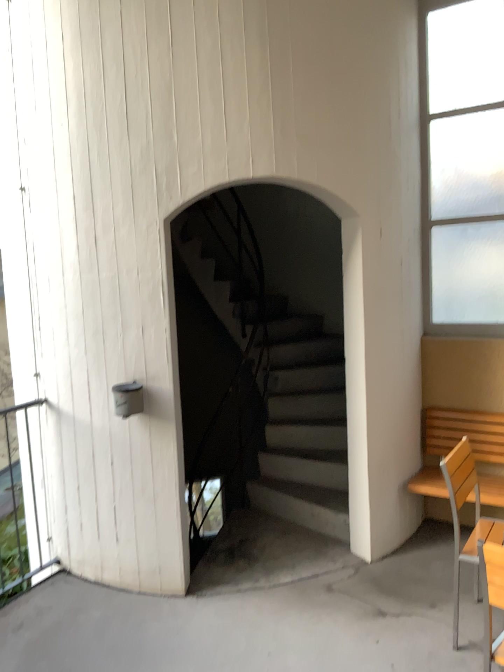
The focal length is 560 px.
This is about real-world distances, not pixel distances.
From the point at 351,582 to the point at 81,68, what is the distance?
3059 mm

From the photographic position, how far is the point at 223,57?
9.09ft

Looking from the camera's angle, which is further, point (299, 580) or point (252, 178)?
point (299, 580)

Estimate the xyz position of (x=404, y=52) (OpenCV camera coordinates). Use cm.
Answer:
(94, -169, 344)

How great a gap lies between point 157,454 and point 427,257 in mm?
2207

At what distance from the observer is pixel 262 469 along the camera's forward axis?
4199 mm

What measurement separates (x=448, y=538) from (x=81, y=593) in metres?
2.24

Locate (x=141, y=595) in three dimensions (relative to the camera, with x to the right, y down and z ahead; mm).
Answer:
(-584, 1430, 3004)

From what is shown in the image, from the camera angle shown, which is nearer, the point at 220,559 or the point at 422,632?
the point at 422,632

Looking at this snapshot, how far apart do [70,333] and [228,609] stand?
166 cm

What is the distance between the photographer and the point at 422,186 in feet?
12.4

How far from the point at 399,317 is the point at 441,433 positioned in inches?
33.4

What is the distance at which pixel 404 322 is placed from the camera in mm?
3617

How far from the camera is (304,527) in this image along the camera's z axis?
373 centimetres

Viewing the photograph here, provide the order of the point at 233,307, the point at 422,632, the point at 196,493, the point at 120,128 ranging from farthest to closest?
the point at 233,307 → the point at 196,493 → the point at 120,128 → the point at 422,632

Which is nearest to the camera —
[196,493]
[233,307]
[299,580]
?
[299,580]

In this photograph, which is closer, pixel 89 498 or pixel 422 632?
pixel 422 632

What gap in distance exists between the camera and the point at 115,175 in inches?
113

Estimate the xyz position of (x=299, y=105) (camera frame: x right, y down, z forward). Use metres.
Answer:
(0.25, -1.15, 2.88)

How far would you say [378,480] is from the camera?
129 inches

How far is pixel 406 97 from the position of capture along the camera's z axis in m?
3.62

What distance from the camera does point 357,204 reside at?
3121 mm

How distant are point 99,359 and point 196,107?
139cm
